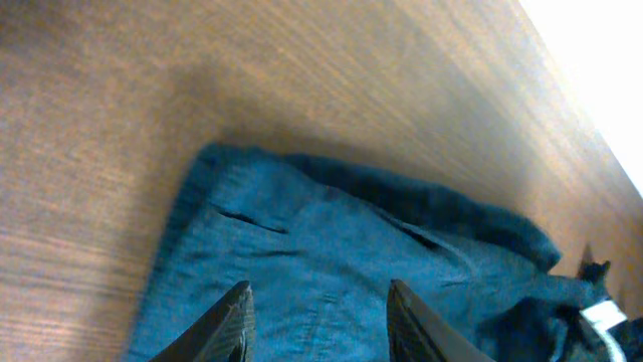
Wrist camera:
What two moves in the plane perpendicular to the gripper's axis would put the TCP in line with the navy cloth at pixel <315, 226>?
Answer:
left by 4 millimetres, down by 52 millimetres
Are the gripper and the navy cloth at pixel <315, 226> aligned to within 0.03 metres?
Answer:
no
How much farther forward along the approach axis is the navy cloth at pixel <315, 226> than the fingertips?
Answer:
113 millimetres
